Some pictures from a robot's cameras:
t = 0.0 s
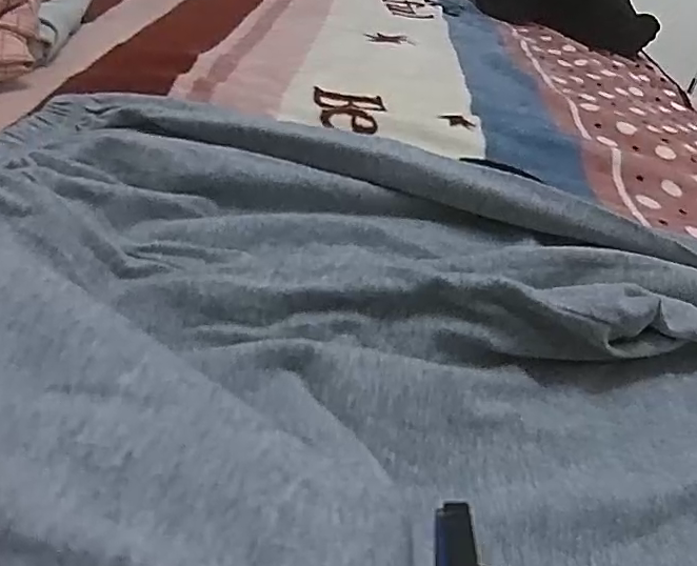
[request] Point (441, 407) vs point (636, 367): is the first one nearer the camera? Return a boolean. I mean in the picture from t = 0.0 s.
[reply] True
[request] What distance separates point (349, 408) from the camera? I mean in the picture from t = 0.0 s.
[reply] About 19.6 cm.
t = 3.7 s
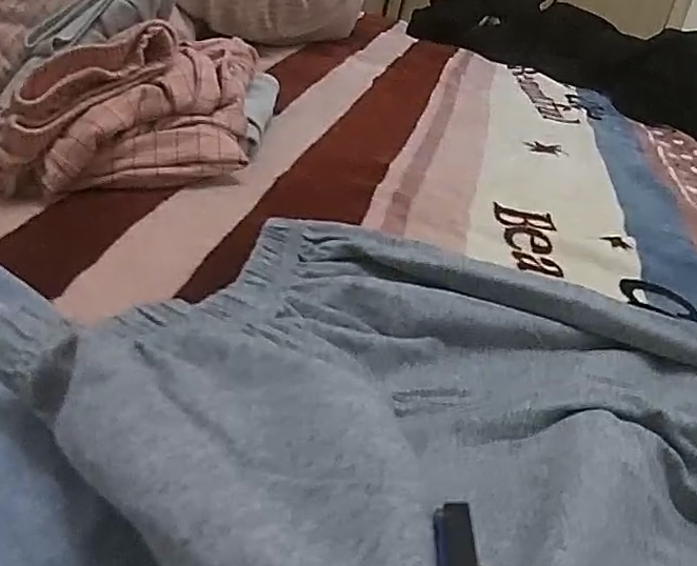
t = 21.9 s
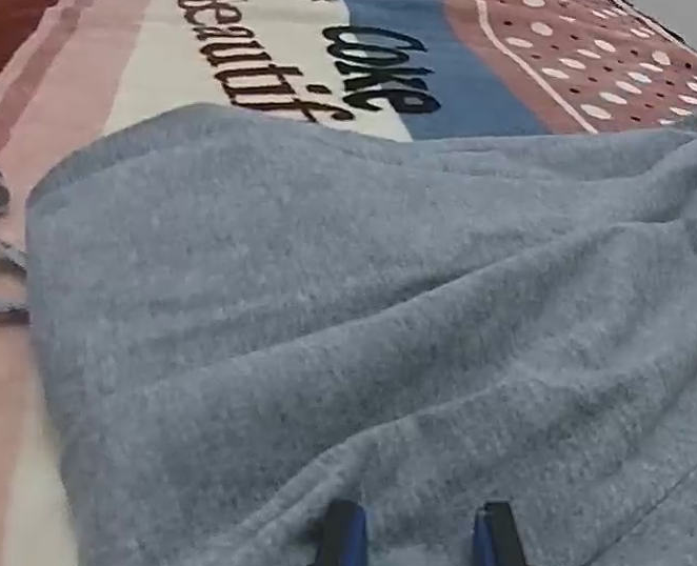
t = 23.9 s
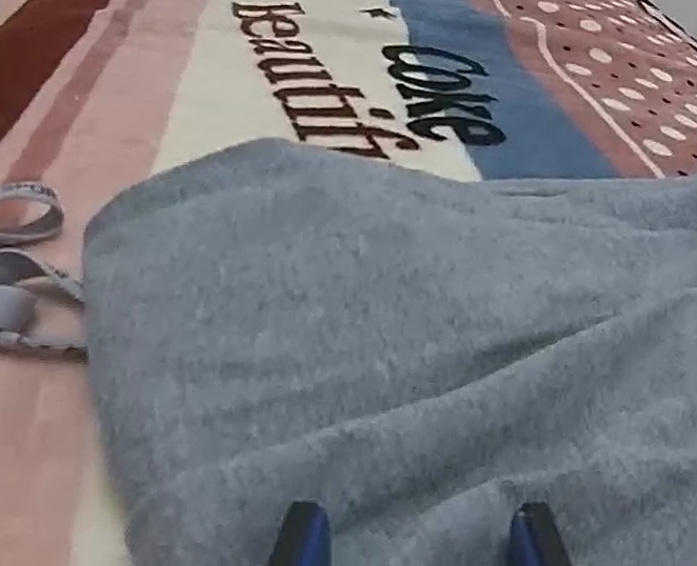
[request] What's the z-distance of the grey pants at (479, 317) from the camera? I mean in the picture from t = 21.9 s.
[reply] About 15.6 cm.
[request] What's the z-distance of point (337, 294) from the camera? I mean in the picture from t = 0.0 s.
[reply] About 22.9 cm.
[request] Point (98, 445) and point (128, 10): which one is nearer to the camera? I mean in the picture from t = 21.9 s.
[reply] Point (98, 445).
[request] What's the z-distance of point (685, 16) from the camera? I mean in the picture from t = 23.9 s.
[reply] About 219.2 cm.
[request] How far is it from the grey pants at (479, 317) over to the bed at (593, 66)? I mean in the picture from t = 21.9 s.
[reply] About 35.6 cm.
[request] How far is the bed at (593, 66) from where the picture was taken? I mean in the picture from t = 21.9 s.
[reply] About 43.4 cm.
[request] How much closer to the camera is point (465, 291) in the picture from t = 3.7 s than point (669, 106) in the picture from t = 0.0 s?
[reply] 42.0 cm.
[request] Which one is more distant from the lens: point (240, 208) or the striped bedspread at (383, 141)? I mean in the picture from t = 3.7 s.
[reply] The striped bedspread at (383, 141).
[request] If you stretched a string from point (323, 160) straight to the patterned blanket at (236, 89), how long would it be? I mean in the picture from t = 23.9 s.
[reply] About 15.2 cm.
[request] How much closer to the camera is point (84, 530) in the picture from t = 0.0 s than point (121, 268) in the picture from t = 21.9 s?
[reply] 8.2 cm.
